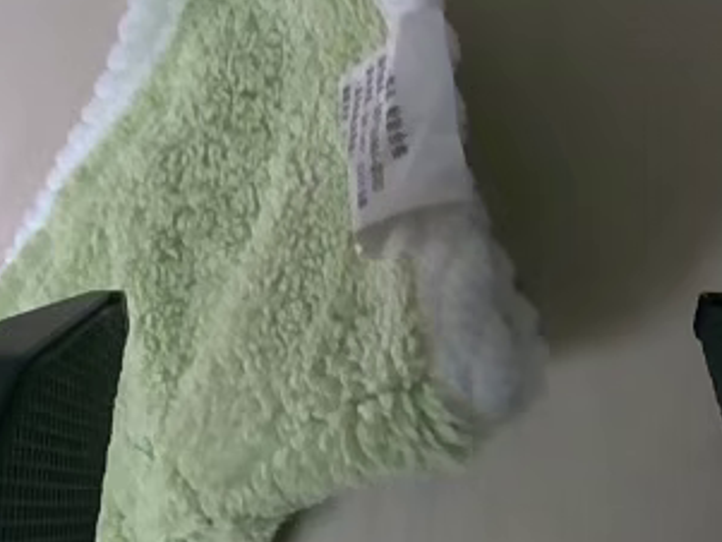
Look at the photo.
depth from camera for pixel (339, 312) Depth: 108 mm.
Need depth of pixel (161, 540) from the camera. It's 164 mm away.
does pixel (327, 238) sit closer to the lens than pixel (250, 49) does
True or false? true
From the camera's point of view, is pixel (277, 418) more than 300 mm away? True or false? false
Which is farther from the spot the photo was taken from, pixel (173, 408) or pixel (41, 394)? pixel (173, 408)
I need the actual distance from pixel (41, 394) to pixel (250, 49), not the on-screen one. approx 88 mm
